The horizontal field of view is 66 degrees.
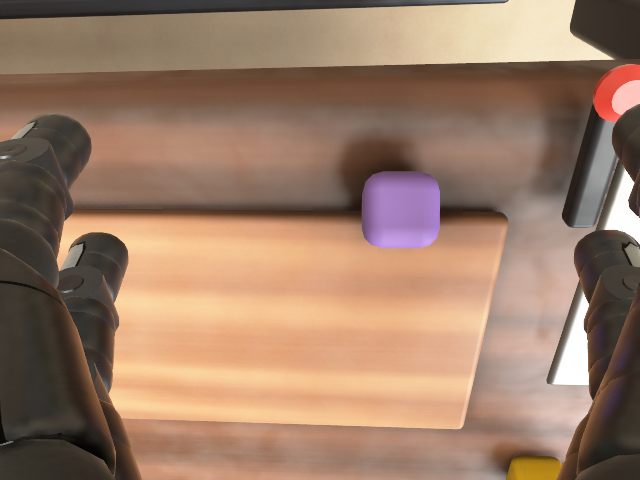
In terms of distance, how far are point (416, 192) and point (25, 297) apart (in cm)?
14.3

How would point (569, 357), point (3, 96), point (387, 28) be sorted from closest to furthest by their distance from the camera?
point (3, 96)
point (569, 357)
point (387, 28)

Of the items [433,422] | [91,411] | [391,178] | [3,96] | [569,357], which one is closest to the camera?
[91,411]

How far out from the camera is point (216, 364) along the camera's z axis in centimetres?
27.4

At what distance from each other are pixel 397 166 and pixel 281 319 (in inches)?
3.88

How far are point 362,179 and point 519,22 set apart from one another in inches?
33.23

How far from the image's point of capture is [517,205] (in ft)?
0.717

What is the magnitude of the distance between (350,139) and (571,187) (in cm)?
9.1

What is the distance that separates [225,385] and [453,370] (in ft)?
0.423

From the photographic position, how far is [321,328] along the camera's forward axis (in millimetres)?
254

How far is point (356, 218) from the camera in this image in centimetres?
21.7

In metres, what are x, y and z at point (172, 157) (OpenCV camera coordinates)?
(-0.065, -0.036, 0.215)

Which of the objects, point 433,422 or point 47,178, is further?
point 433,422

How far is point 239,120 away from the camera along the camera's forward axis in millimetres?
205

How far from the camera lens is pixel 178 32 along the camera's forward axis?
934 mm

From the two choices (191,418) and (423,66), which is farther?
(191,418)

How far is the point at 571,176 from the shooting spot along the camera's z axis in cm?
20.9

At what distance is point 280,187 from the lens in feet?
0.722

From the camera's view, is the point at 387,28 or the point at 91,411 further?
the point at 387,28

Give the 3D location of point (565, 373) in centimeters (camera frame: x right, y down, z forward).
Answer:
(13.7, 7.5, 27.4)

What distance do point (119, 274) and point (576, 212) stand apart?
0.561 ft

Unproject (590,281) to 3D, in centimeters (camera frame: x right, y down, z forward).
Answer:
(7.0, 1.1, 12.7)

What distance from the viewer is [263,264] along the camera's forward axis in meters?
0.232
